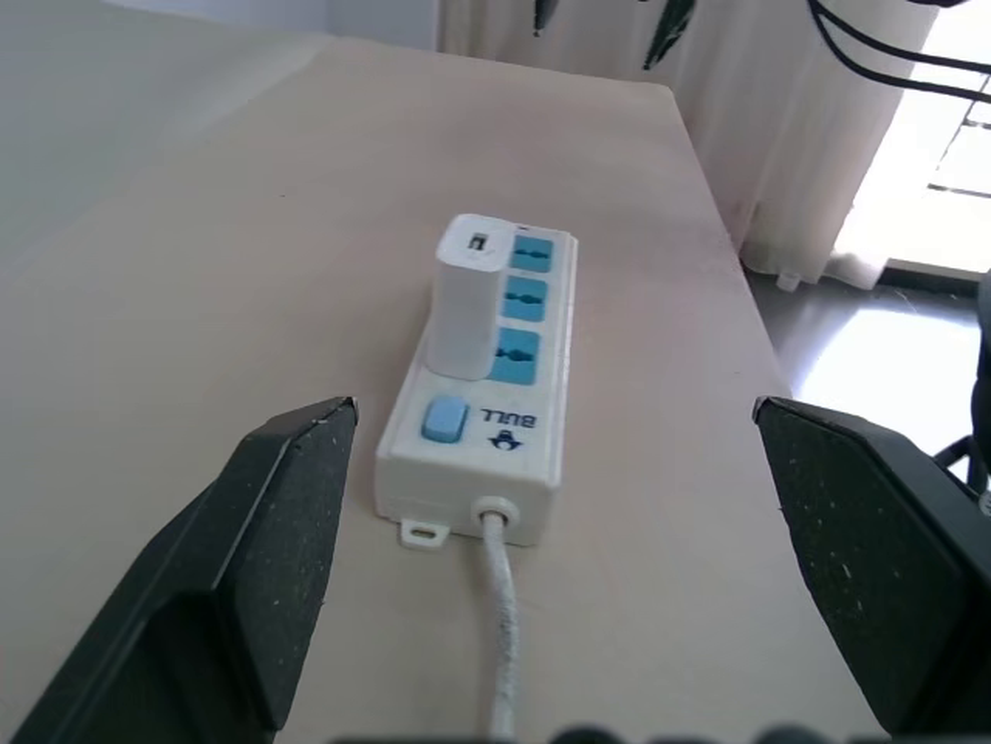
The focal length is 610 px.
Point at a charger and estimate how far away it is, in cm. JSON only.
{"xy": [469, 296], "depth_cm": 20.1}
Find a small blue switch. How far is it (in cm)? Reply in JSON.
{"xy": [443, 420], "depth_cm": 20.2}
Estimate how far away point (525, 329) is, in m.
0.247
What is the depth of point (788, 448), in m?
0.092
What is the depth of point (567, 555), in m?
0.212
